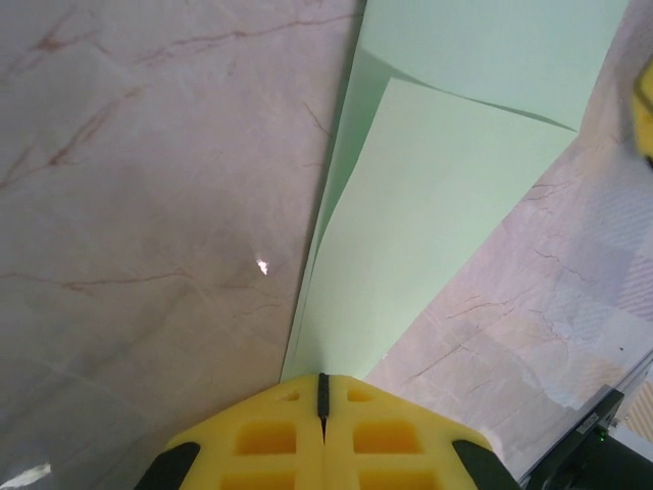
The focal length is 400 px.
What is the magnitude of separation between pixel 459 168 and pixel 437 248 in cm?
2.0

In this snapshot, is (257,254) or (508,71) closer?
(257,254)

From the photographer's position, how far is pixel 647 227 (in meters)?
0.246

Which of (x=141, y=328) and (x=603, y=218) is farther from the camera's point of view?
(x=603, y=218)

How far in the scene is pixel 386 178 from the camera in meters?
0.081

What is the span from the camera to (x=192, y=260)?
0.062 metres

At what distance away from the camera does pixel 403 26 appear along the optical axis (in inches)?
2.75

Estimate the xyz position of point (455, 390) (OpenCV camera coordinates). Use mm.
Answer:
(50, 54, 149)

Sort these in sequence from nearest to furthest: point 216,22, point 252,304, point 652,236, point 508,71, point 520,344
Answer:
1. point 216,22
2. point 252,304
3. point 508,71
4. point 520,344
5. point 652,236

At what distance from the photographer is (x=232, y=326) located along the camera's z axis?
0.072 metres

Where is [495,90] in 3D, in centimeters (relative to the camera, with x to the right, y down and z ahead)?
(4.1, -3.6, 9.3)

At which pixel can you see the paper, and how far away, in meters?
[439,204], 0.095 meters

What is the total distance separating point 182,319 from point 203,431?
19 millimetres

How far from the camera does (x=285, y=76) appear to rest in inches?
2.39

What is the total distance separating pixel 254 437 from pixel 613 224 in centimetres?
20.9

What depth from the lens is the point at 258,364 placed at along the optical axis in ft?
0.262

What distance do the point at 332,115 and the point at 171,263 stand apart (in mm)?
36

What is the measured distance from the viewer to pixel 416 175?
0.284ft
